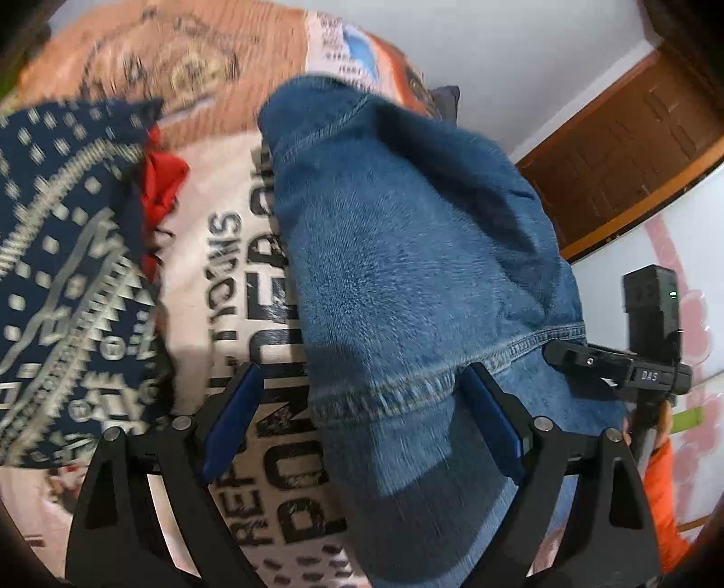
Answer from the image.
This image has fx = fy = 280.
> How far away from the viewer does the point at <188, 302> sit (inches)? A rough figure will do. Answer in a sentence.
From where the picture was taken, the point at <188, 302> is about 6 in away.
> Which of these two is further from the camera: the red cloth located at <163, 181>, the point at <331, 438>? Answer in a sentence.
Of the red cloth located at <163, 181> and the point at <331, 438>, the one sitting further away is the red cloth located at <163, 181>.
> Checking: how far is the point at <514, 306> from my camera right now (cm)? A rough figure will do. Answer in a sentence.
The distance from the camera to the point at <514, 306> is 16 cm.
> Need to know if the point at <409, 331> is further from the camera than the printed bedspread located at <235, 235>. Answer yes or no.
no
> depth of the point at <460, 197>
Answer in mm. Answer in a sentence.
The distance from the camera to the point at <460, 197> is 153 mm.
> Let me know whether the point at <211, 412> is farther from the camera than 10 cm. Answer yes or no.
no
